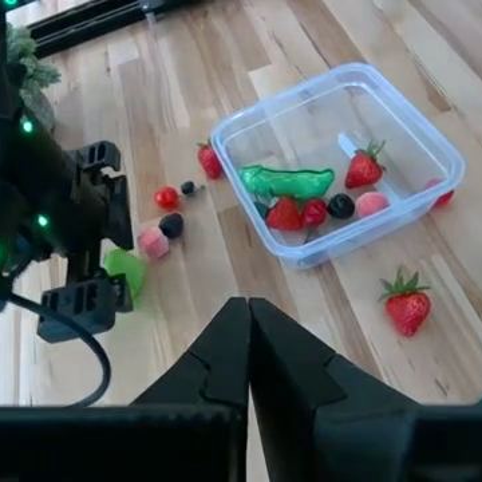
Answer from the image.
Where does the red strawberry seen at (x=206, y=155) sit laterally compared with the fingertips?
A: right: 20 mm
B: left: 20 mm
B

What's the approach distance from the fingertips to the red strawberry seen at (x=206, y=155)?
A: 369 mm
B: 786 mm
A

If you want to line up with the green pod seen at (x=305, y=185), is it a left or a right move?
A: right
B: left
A

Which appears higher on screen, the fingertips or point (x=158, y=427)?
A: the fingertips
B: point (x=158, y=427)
A

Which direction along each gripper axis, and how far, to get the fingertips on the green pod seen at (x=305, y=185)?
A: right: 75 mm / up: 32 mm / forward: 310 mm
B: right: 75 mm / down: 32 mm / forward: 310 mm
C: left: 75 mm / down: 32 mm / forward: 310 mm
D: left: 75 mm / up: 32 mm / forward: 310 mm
B

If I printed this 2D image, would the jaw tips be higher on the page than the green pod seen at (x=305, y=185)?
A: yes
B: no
B

